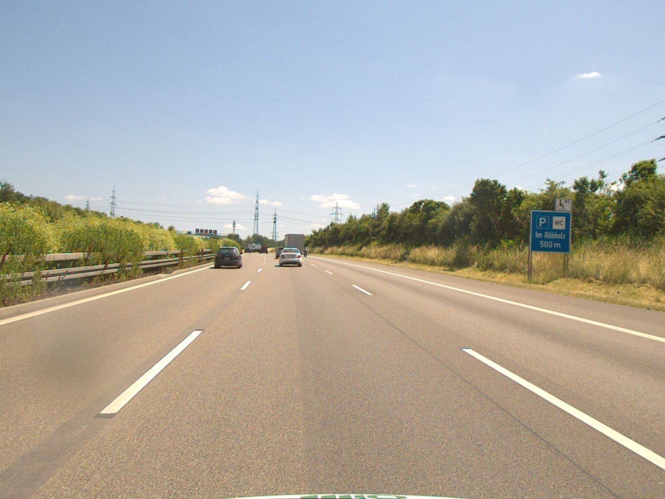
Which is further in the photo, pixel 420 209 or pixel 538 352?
pixel 420 209

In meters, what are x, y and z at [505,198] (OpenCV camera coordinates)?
(13.04, -3.68, 50.91)

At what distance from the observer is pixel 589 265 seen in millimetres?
31684

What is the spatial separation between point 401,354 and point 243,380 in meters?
2.87

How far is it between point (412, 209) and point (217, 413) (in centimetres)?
7160

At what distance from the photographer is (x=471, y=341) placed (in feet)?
37.3

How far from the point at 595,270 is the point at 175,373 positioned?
2669cm

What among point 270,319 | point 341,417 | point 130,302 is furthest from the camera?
point 130,302

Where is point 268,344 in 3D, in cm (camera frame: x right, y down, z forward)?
(-102, 143, 1067)

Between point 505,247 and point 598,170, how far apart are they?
1071 centimetres

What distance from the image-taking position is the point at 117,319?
1394 cm

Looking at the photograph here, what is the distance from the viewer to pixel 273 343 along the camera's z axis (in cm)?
1078

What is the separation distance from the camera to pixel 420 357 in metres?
9.56

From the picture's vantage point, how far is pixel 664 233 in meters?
29.8

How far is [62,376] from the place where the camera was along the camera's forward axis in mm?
7844

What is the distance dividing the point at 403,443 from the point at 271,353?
460 cm

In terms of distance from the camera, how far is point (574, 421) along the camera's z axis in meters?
6.12

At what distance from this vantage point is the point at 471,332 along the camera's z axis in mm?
12761

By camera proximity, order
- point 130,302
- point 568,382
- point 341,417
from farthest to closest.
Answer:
point 130,302 > point 568,382 > point 341,417

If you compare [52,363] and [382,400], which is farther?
[52,363]

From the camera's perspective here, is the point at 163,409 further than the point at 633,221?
No

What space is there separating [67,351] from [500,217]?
48231 mm

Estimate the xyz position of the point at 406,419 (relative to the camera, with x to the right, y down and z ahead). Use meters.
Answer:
(0.67, 1.48, 6.14)
